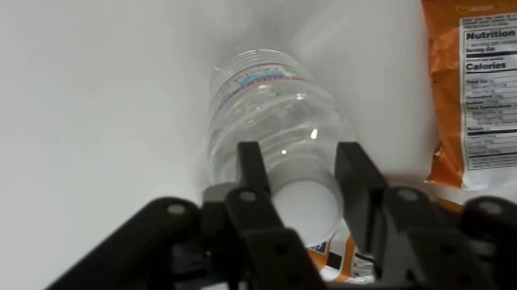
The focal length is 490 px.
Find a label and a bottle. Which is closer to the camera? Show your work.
Label: at (506, 58), depth ≈ 31.6 cm
Bottle: at (272, 109), depth ≈ 19.6 cm
Compare the depths: 19.6 < 31.6
Answer: bottle
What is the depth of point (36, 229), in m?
0.382
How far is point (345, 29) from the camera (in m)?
0.340
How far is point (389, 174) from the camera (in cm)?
36.5
